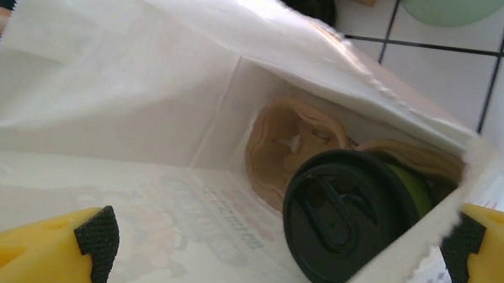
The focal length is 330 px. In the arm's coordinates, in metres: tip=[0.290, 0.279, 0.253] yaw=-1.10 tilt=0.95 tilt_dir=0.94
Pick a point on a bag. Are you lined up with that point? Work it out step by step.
Bag: at (119, 76)
Going straight down, the gripper lands at: (426, 218)
Offset right in the picture ≈ -0.162 m
Offset up in the picture ≈ 0.104 m
Picture right, in the arm's axes = (cos(yaw), sin(yaw)) = (cos(-1.10), sin(-1.10)) = (0.454, -0.891)
Picture up, in the arm's axes = (-sin(yaw), cos(yaw)) = (0.891, 0.454)
Move = offset right · picture right + offset up · picture up = -0.162 · (0.454, -0.891) + 0.104 · (0.891, 0.454) = (0.019, 0.192) m
Goal = tip + move = (0.290, 0.279) + (0.019, 0.192) = (0.309, 0.471) m
Distance to move = √(0.019² + 0.192²) = 0.193 m
Lined up (within 0.02 m)? 0.193 ≥ 0.02, so no
